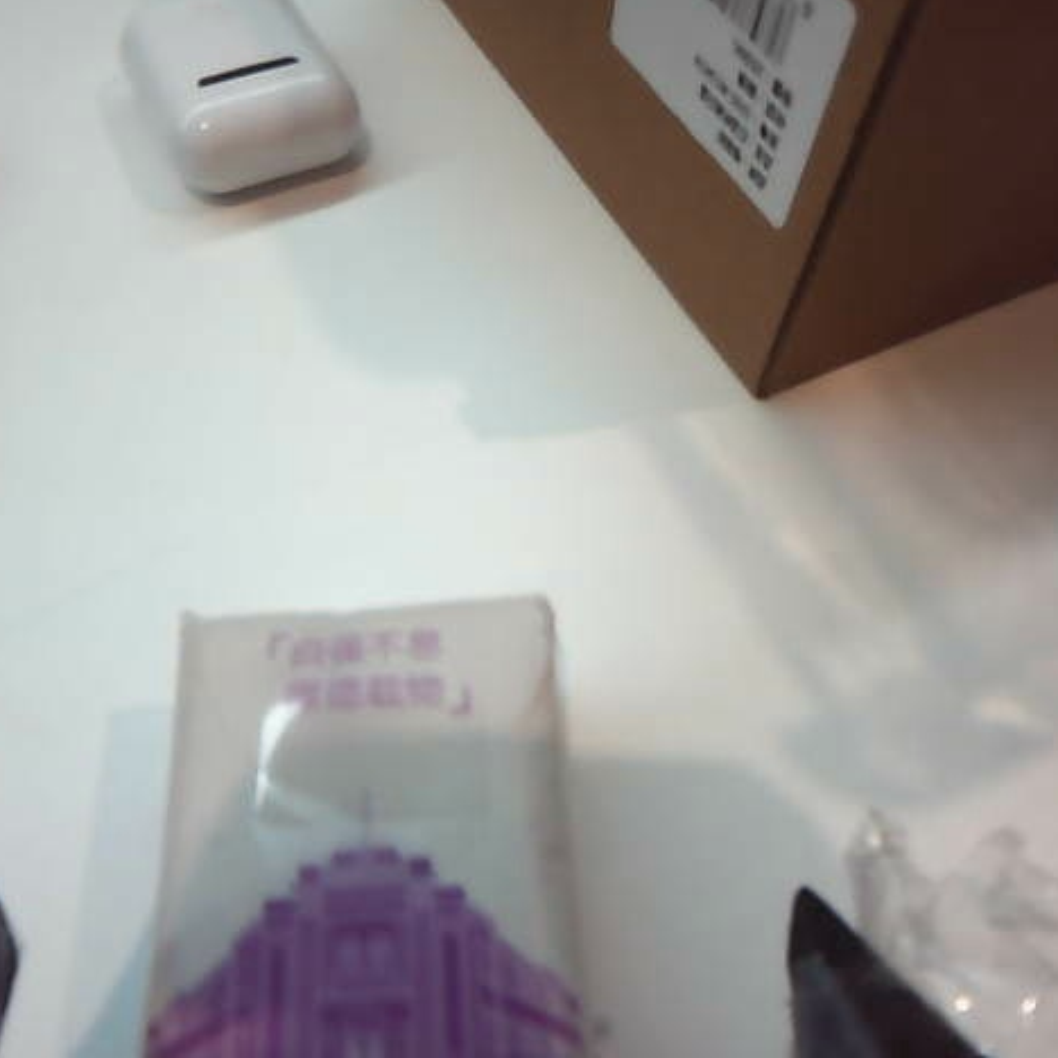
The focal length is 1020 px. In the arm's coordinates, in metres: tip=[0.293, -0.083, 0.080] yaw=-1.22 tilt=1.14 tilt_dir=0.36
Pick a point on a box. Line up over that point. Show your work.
Box: at (1000, 136)
Going straight down, the gripper lands at: (411, 987)
Error right in the picture ≈ 0.092 m
Error up in the picture ≈ 0.128 m
Picture right, in the arm's axes = (cos(yaw), sin(yaw)) = (cos(-1.22), sin(-1.22)) = (0.344, -0.939)
Picture up, in the arm's axes = (-sin(yaw), cos(yaw)) = (0.939, 0.344)
Move = error right × picture right + error up × picture up = 0.092 × (0.344, -0.939) + 0.128 × (0.939, 0.344) = (0.152, -0.042) m
Target = tip + move = (0.293, -0.083) + (0.152, -0.042) = (0.445, -0.125) m
Length of the move = √(0.152² + (-0.042)²) = 0.158 m
Lined up before the move (within 0.02 m)? 0.158 ≥ 0.02, so no
